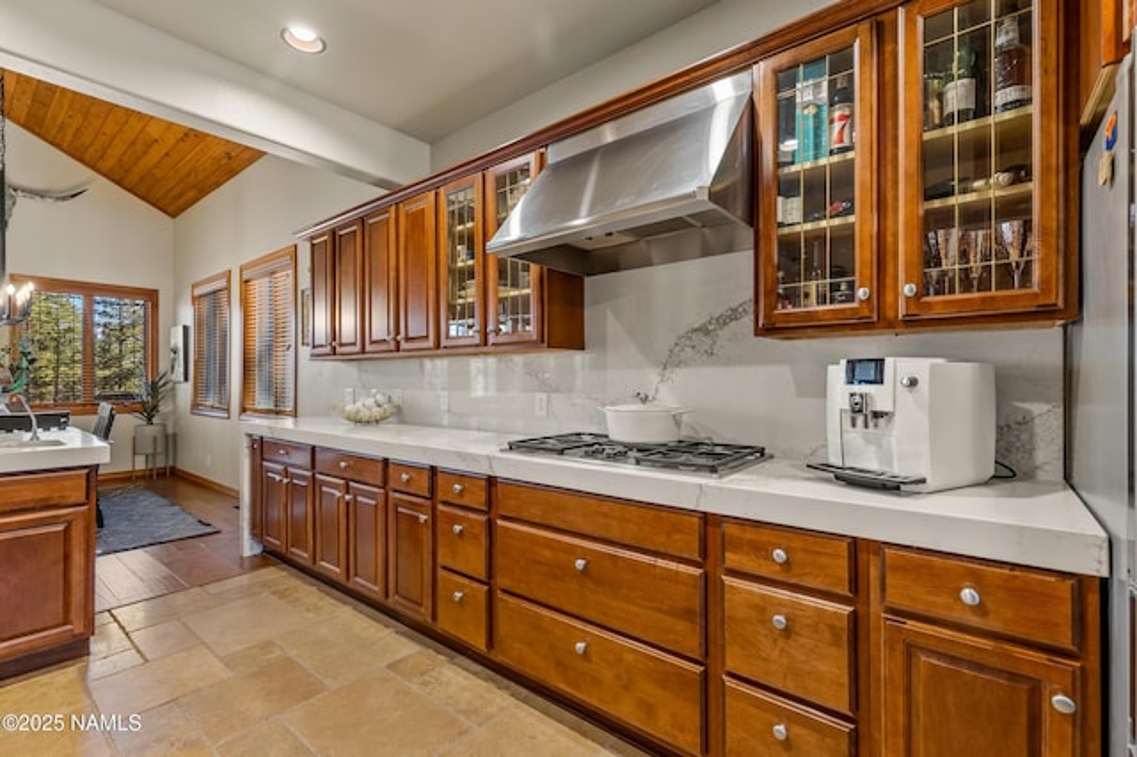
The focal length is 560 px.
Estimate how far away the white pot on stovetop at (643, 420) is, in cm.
222.1
